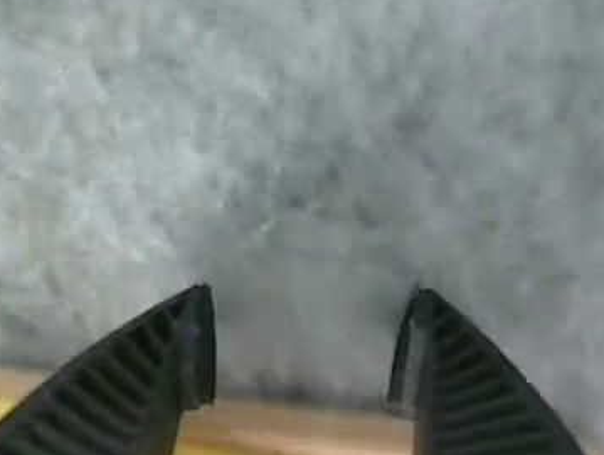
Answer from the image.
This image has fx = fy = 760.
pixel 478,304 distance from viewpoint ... 142 mm
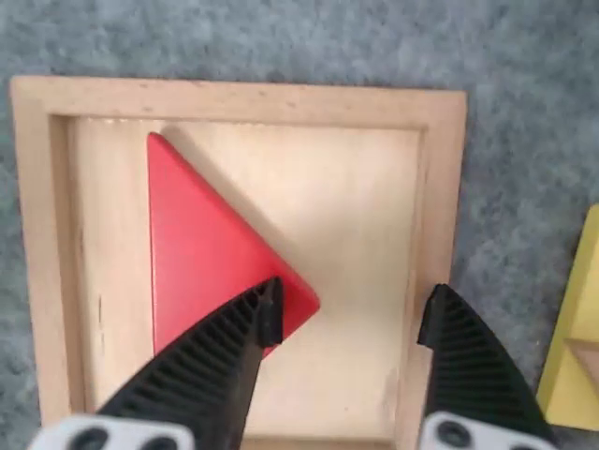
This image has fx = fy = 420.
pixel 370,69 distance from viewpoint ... 130 mm
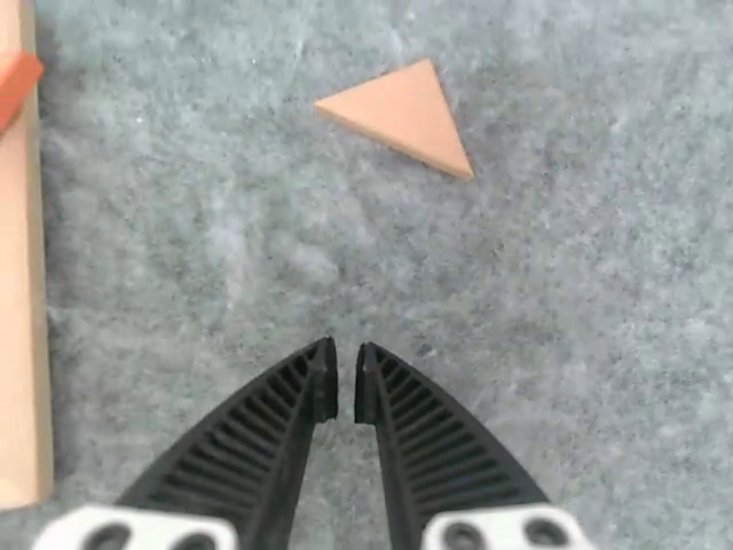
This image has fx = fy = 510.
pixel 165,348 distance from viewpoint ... 134 mm
